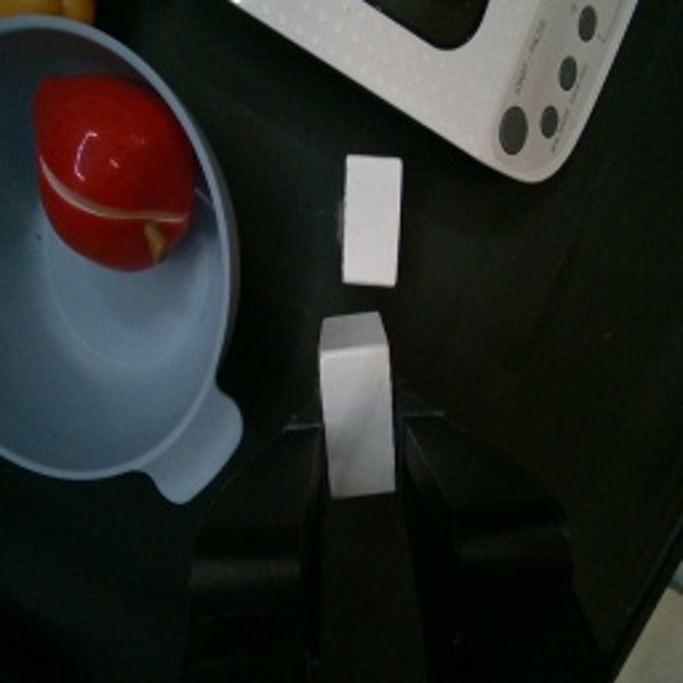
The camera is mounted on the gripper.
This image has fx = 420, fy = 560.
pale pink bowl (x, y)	pale pink bowl not found
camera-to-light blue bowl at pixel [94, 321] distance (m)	0.199
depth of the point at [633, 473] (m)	0.214
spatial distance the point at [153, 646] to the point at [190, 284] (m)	0.164
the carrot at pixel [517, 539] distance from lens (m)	not in frame
